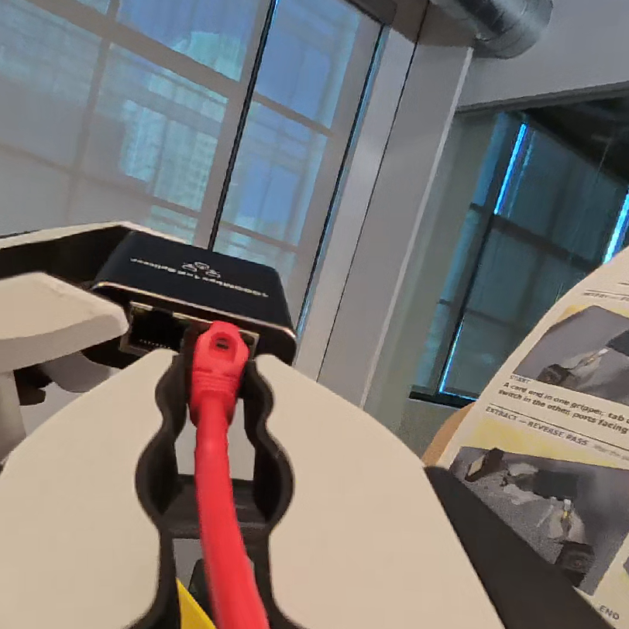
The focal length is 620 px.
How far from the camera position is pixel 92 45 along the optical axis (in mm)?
2856

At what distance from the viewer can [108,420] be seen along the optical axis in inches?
3.94

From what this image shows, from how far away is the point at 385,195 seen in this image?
381.1cm

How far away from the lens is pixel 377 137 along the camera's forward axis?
385.5cm

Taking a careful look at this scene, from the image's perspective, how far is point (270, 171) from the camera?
355.4 centimetres

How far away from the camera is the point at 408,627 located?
2.71 inches

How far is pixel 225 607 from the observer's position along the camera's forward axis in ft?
0.23

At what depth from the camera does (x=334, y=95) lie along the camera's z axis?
147.04 inches

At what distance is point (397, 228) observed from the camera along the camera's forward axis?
368.0 centimetres

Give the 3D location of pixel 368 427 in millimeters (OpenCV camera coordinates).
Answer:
(7, 20, 105)
